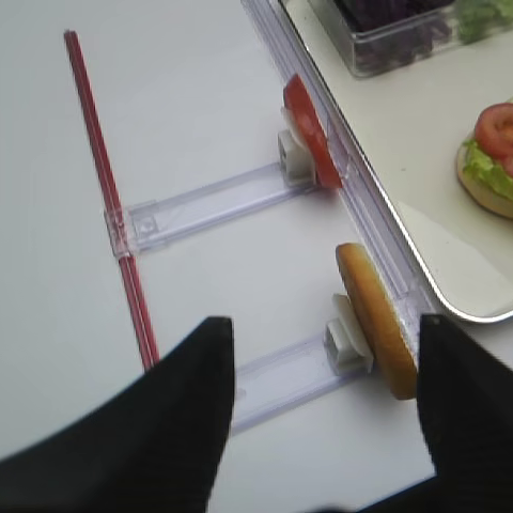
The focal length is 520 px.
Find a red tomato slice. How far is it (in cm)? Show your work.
Pixel: (296, 98)
Edge pixels: (289, 82), (335, 187)
Apparent size = √((335 - 289)² + (187 - 82)²) = 115 px
True size ≈ 8.0 cm
Depth = focal length · true size / apparent size = 520 · 8.0 / 115 = 36.2 cm
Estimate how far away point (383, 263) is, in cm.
36.6
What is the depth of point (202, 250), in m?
0.374
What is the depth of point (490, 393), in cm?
8.1
